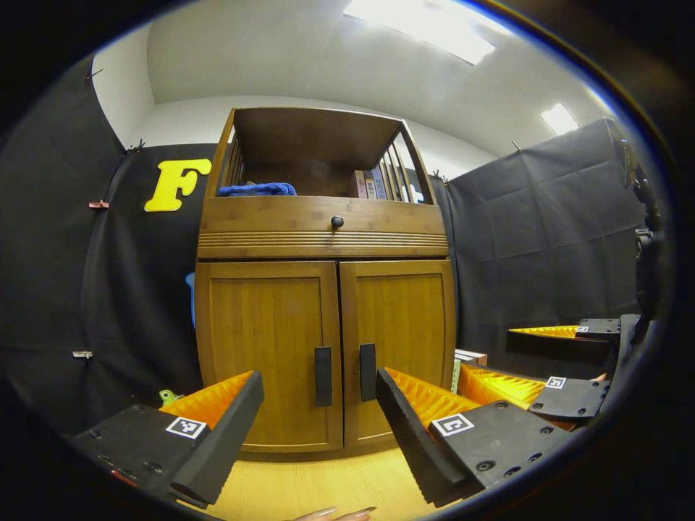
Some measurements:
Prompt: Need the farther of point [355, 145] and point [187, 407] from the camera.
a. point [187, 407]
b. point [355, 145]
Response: b. point [355, 145]

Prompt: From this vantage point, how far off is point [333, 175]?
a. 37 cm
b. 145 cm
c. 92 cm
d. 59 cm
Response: c. 92 cm

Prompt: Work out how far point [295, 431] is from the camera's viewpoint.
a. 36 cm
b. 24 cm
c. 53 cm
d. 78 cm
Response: a. 36 cm

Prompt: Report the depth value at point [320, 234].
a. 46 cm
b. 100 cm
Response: a. 46 cm

